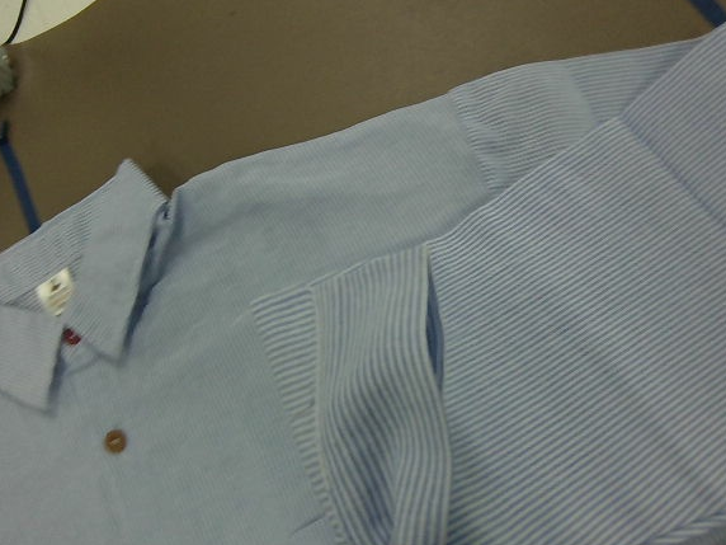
**Which of the two, the spot at 74,332 or the spot at 710,66, is further from the camera?
(A) the spot at 710,66
(B) the spot at 74,332**
B

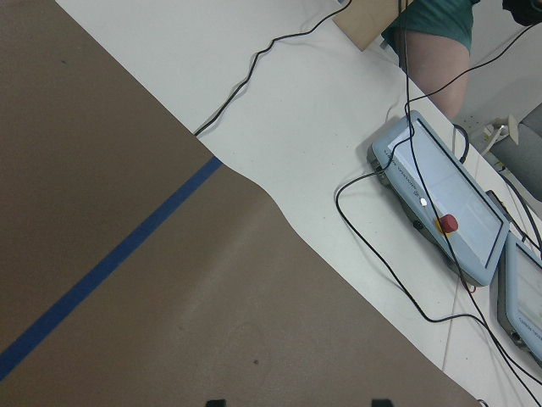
**Which of the two, the spot at 378,69 or the spot at 412,287, is further from the camera?
(A) the spot at 412,287
(B) the spot at 378,69**
B

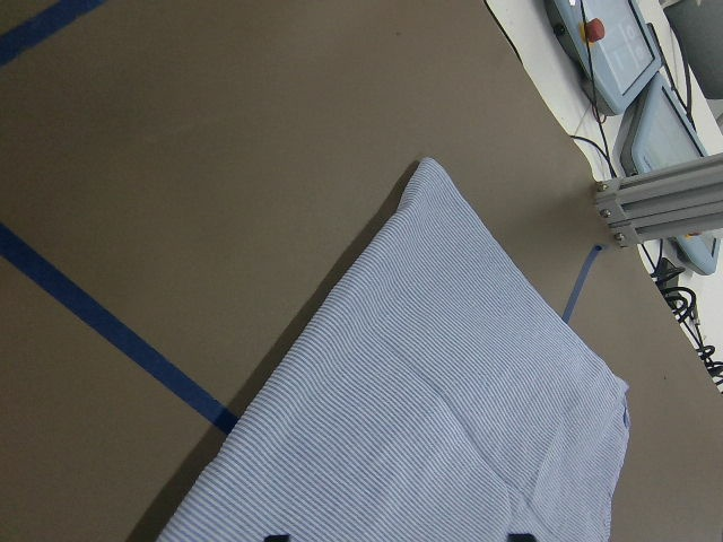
**Which of the two, the spot at 427,387 or the spot at 467,72, is further from the camera?
(A) the spot at 427,387
(B) the spot at 467,72**
B

